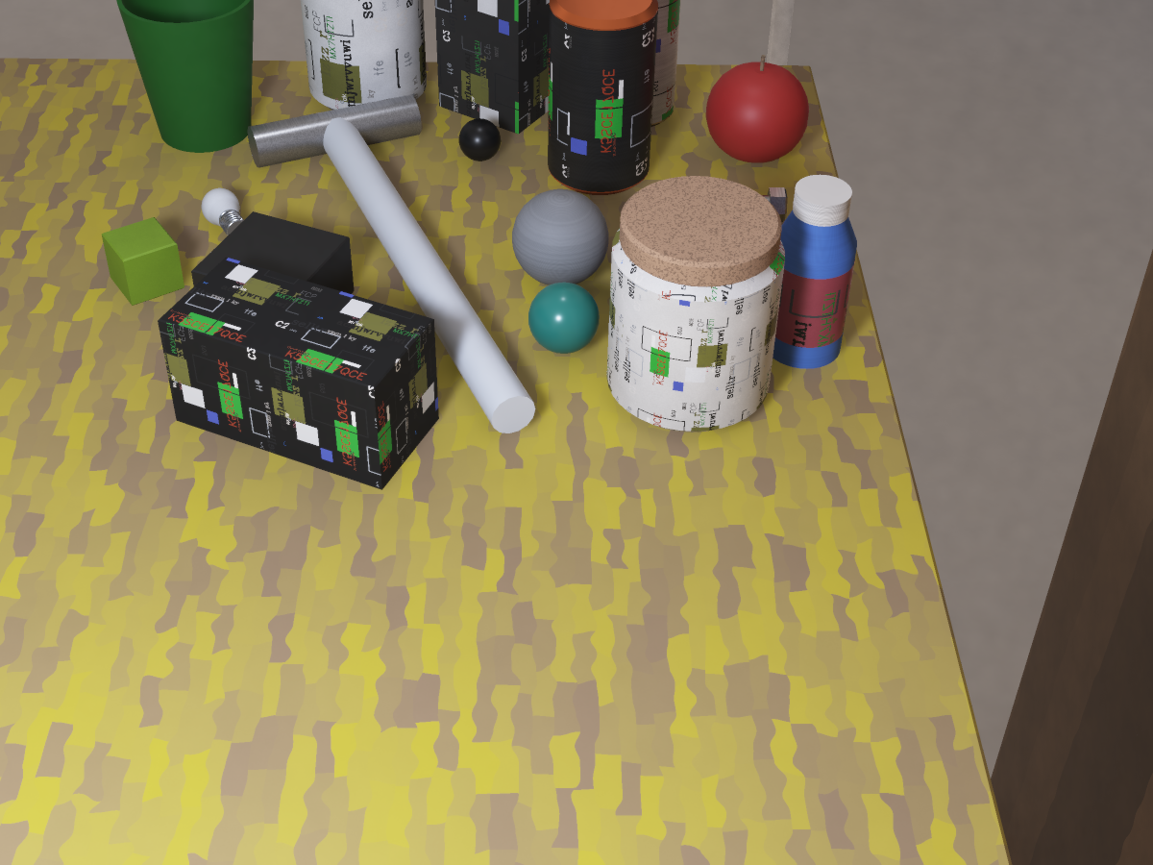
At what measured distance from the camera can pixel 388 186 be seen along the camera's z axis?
999 millimetres

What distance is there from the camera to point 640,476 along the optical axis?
33.19 inches

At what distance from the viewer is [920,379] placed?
233.4cm

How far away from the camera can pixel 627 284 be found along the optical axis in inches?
32.36

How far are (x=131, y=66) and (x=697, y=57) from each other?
2.008 meters

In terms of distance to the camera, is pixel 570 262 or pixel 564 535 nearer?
pixel 564 535

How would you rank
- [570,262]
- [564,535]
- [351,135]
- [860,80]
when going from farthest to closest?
1. [860,80]
2. [351,135]
3. [570,262]
4. [564,535]

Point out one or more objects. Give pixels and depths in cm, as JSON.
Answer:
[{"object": "hammer", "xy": [402, 237], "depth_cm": 95.8}]

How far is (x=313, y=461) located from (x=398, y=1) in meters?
0.367

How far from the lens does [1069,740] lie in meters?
1.496

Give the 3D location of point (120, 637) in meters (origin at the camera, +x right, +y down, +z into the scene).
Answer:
(-0.211, 0.095, 0.753)

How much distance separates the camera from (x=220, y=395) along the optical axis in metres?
0.839

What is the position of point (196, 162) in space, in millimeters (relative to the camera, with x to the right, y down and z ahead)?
(-248, -176, 1061)

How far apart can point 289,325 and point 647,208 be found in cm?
19.1

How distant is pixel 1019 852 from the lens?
5.410 feet

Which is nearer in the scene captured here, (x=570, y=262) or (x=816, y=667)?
(x=816, y=667)

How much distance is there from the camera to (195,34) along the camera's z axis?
3.289ft

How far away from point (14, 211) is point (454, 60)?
0.984 feet
